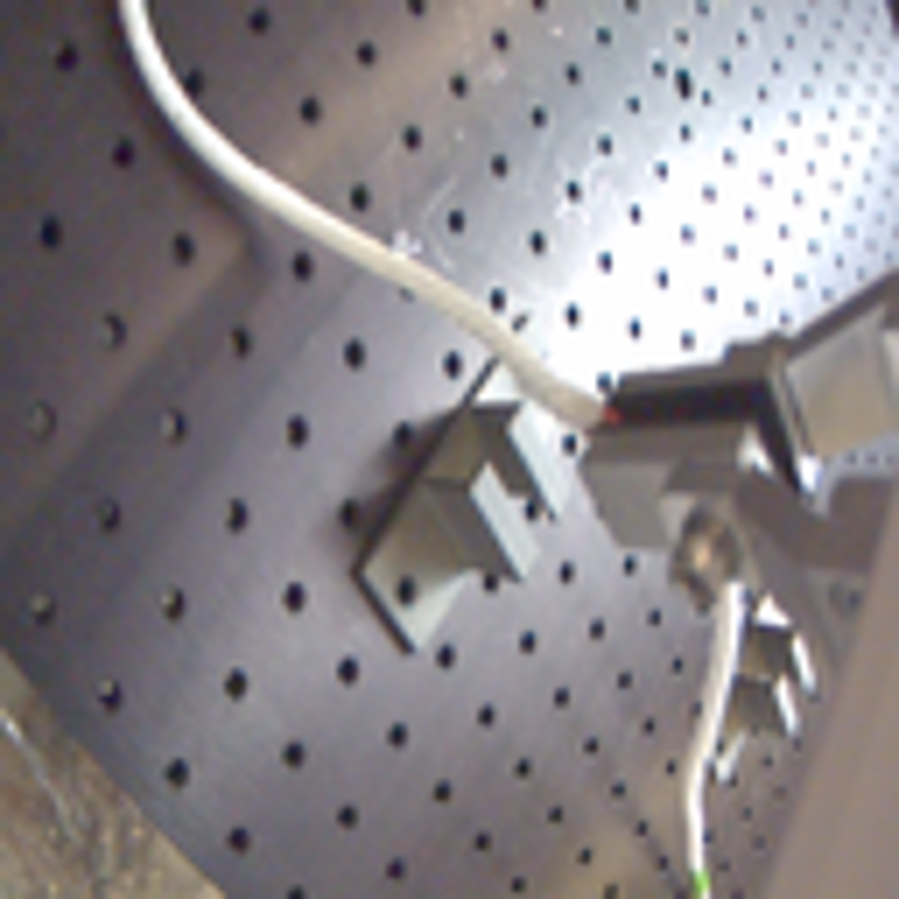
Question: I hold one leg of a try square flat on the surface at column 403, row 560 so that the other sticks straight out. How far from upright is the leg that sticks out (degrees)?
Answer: 2

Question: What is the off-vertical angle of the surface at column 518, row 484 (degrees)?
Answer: 4

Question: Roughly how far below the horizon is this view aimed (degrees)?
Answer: 54

